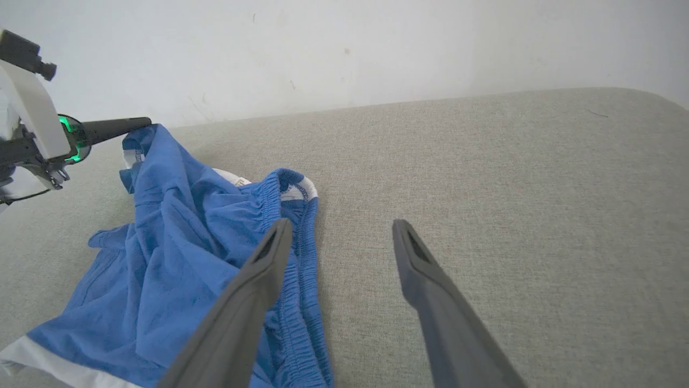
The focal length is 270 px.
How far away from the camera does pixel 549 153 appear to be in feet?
0.839

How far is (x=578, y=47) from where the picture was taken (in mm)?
403

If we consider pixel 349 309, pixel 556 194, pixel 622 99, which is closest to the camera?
pixel 349 309

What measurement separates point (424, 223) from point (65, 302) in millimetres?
346

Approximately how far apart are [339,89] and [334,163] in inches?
11.36

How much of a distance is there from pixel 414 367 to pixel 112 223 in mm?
349

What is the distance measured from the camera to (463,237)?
0.206 metres

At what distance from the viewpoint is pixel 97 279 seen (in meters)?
0.243

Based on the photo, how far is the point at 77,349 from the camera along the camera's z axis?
18.9cm

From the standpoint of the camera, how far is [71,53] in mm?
570

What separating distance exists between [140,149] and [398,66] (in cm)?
42.2

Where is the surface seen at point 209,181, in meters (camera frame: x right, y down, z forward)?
(-0.126, -0.011, 0.250)

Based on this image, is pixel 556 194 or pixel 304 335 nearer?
pixel 304 335

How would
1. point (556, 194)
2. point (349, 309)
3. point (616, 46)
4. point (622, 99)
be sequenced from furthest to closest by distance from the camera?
point (616, 46), point (622, 99), point (556, 194), point (349, 309)

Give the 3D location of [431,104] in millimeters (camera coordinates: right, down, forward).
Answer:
(125, -126, 375)

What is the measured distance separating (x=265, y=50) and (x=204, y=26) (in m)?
0.120

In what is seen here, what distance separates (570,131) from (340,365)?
319mm

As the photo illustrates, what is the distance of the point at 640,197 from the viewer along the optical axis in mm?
205

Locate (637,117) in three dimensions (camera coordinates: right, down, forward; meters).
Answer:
(0.331, -0.086, 0.281)

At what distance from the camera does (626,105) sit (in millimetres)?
302

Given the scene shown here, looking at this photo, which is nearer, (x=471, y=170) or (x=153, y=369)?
(x=153, y=369)

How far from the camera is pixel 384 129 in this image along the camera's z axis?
0.340 meters

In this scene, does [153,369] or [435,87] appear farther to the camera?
[435,87]
